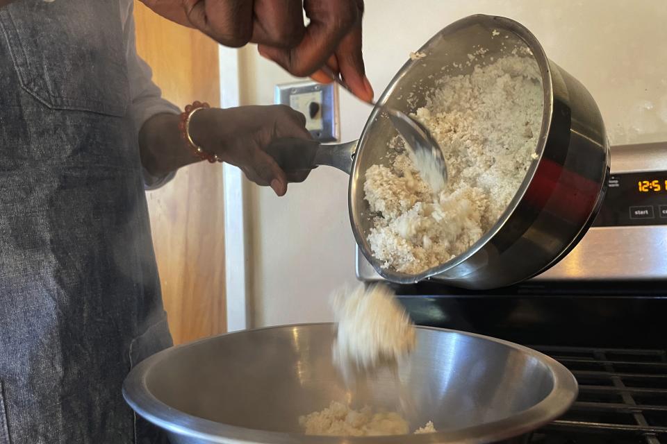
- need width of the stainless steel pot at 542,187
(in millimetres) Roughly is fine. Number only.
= 208
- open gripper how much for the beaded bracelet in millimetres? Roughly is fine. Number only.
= 58
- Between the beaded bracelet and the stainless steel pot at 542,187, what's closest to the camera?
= stainless steel pot
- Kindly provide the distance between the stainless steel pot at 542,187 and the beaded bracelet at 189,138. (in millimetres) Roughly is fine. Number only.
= 383
